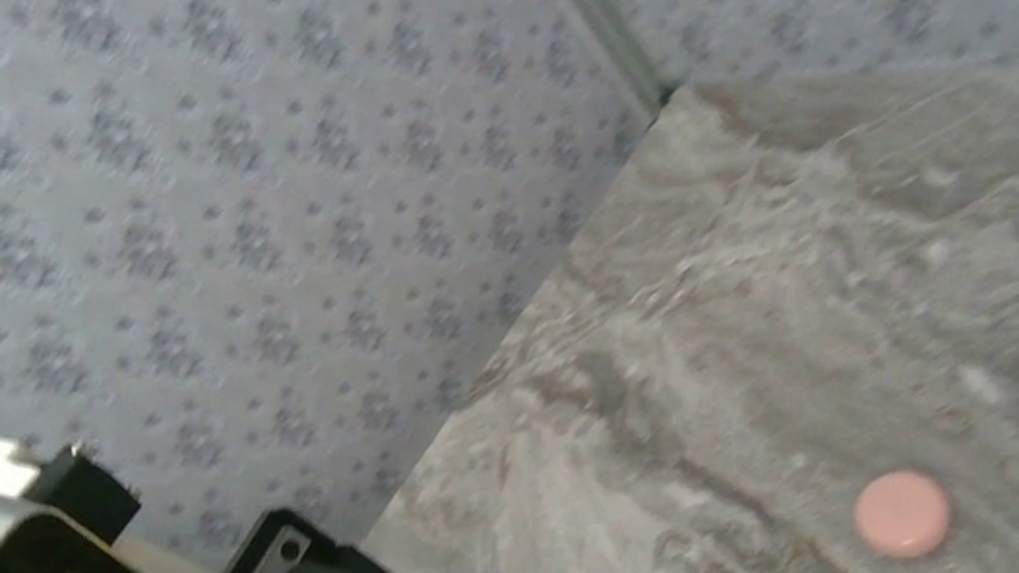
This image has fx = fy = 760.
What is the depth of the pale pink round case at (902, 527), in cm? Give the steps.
Actual size: about 4.8 cm
Edges: (902, 471), (902, 558)
Apparent size = 558 - 471 = 87 px
Depth = focal length * actual size / apparent size = 760 * 4.8 / 87 = 41.9 cm
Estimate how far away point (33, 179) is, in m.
0.56
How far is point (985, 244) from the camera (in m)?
0.48
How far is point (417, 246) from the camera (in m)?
0.76
